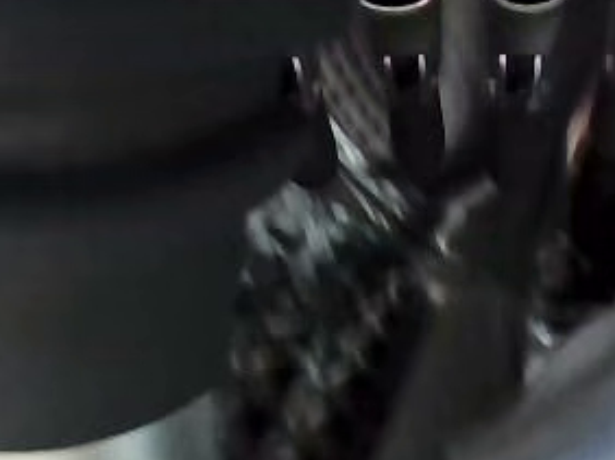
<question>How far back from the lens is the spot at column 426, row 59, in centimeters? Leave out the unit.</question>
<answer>13.1</answer>
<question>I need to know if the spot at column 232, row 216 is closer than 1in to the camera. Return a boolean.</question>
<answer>false</answer>
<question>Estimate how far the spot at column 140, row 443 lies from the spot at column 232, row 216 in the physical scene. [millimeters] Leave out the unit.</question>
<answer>25</answer>
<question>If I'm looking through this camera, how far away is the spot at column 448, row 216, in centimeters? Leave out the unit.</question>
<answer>15.5</answer>
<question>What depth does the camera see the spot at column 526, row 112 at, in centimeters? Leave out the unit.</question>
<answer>14.3</answer>
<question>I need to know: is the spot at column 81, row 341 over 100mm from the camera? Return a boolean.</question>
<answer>false</answer>
